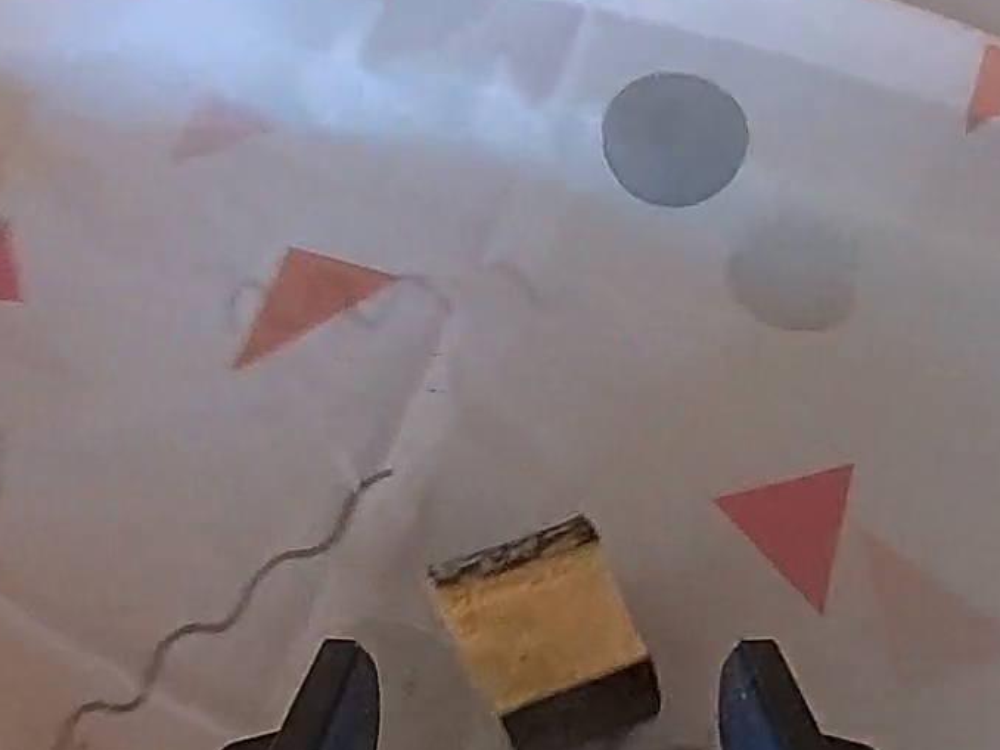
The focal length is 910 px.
The estimated width of the block is 2.3 cm.
The block lies at roughly 12.0 cm from the camera.
